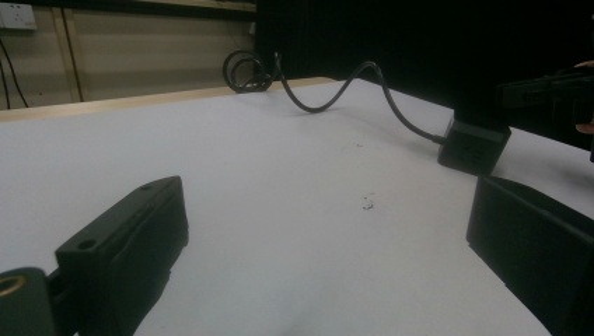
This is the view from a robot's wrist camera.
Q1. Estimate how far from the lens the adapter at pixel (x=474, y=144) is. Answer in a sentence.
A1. From where the picture was taken, the adapter at pixel (x=474, y=144) is about 334mm away.

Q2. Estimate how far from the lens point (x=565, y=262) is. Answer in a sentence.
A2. From where the picture was taken, point (x=565, y=262) is about 60mm away.

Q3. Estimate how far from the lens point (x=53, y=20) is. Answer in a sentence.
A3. From where the picture was taken, point (x=53, y=20) is about 1150mm away.

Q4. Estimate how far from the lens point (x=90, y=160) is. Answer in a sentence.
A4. From where the picture was taken, point (x=90, y=160) is about 273mm away.

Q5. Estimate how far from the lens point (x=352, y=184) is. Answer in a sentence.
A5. From where the picture was taken, point (x=352, y=184) is about 301mm away.

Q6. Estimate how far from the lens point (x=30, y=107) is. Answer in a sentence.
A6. From where the picture was taken, point (x=30, y=107) is about 1225mm away.

